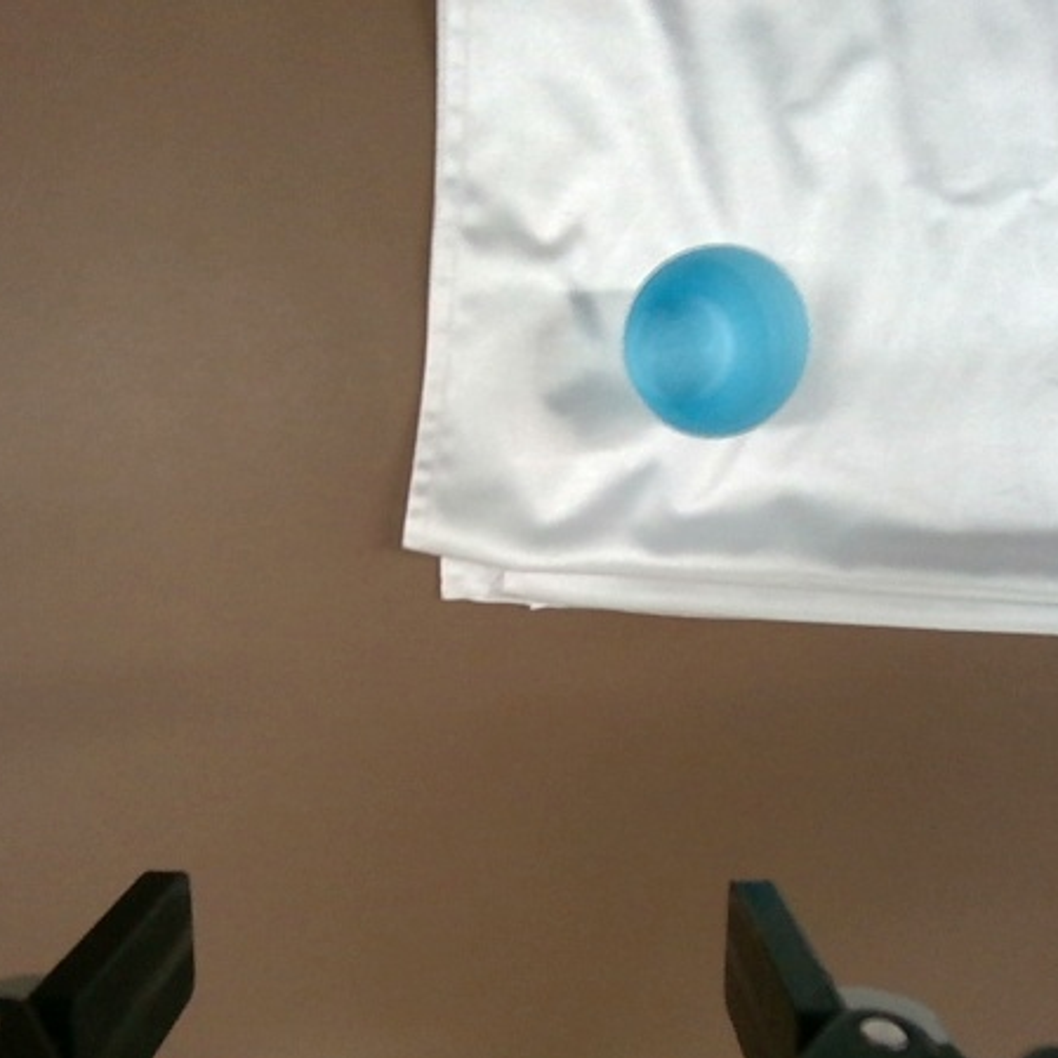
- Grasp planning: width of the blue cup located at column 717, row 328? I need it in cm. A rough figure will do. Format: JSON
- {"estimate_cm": 7}
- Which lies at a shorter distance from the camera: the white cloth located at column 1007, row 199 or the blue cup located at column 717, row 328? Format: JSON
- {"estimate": "blue cup"}
